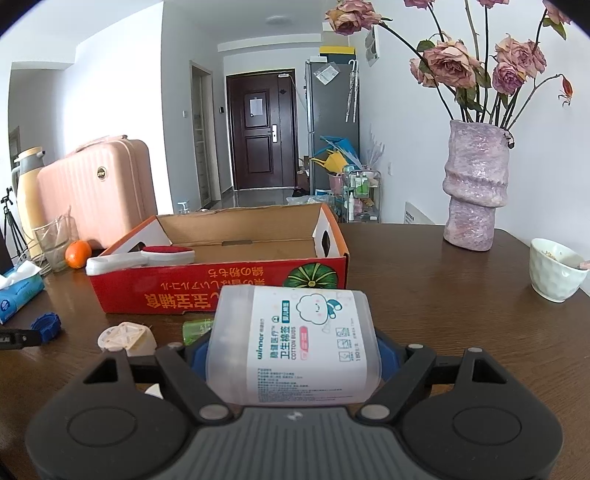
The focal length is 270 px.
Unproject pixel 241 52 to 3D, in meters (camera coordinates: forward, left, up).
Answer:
(3.486, 0.916, 3.586)

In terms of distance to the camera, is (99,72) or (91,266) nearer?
(91,266)

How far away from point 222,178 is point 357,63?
8.772 ft

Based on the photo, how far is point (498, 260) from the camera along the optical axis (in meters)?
0.412

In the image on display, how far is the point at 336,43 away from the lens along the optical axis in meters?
2.672

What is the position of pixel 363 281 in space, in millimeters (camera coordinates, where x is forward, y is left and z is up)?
(373, -93, -20)

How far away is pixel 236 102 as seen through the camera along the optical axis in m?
3.991

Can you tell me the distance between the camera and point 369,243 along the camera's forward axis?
490mm

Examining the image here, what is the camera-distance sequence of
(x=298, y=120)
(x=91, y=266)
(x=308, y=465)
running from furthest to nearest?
(x=298, y=120) > (x=91, y=266) > (x=308, y=465)

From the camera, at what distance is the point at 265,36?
3156 millimetres

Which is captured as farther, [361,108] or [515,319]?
[361,108]

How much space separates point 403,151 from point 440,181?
50.8cm

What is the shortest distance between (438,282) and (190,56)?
3.764 metres

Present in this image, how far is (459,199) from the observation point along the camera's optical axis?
42.8 centimetres

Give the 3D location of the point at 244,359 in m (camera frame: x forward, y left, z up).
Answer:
(0.107, 0.021, -0.038)

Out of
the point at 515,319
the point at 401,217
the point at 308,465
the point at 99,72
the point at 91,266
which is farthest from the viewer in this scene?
the point at 99,72

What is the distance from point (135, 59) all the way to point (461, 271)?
3.283 meters

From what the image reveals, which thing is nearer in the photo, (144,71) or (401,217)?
(401,217)

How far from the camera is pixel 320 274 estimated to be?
0.286 meters

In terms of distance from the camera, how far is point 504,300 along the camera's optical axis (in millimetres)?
305

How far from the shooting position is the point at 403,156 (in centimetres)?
141.0

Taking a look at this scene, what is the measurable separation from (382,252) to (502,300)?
220mm

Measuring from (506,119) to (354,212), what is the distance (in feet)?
5.602
